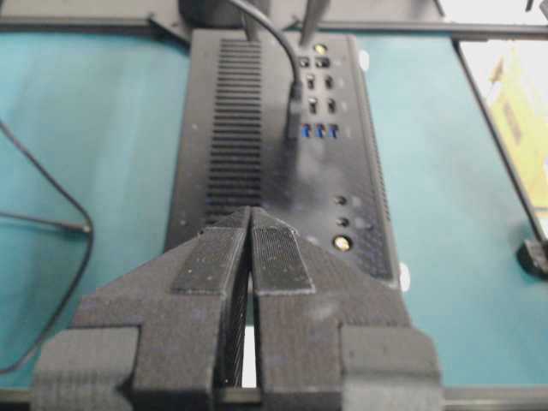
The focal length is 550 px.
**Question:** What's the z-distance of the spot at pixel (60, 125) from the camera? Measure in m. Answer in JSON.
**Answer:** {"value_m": 0.610}

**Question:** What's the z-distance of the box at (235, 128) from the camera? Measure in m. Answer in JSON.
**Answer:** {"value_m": 0.337}

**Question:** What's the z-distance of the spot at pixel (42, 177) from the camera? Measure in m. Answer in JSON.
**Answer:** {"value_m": 0.562}

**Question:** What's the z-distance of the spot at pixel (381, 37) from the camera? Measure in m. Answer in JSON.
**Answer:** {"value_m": 0.757}

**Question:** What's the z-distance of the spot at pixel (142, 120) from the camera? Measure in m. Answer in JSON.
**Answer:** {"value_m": 0.623}

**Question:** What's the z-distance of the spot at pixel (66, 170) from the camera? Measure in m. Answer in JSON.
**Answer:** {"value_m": 0.568}

